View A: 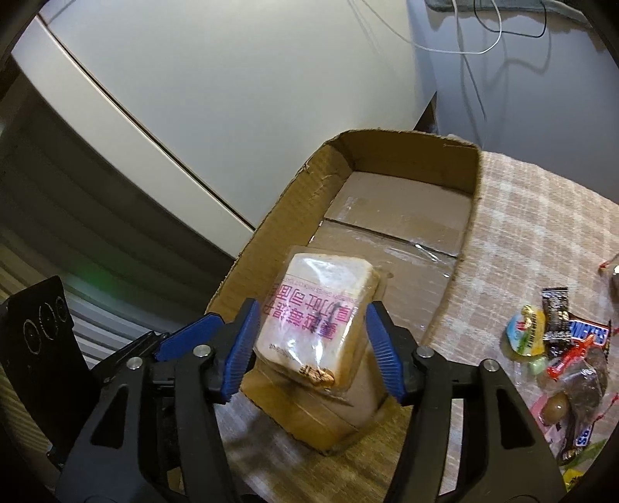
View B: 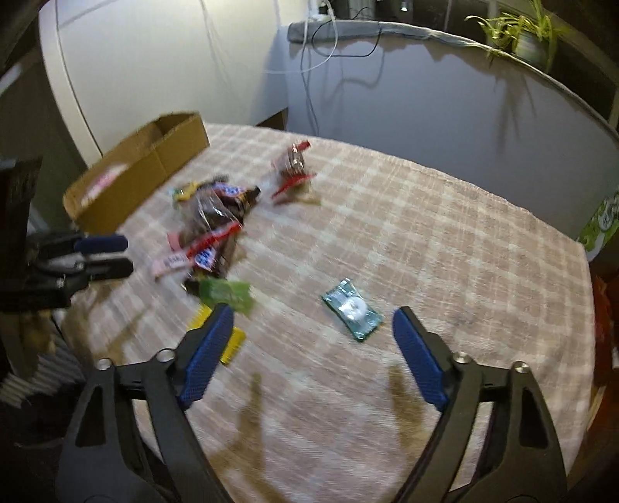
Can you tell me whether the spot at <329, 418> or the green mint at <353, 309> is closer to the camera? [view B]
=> the spot at <329, 418>
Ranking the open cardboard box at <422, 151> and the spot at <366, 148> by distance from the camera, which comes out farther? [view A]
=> the spot at <366, 148>
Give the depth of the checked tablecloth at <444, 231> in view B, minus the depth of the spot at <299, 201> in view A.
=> -3.9 cm
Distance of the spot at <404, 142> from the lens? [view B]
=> 64.0 cm
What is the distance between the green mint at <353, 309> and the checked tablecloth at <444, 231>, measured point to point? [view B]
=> 12.5 cm
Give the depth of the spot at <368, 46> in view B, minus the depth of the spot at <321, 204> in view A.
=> 19.8 cm
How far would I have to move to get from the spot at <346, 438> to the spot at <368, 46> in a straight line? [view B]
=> 76.2 cm
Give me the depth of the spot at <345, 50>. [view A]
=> 26.2 cm
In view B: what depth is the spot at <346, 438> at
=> 11.2 cm
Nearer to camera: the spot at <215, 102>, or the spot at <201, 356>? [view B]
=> the spot at <201, 356>
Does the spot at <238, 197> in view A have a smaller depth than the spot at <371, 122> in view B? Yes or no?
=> yes
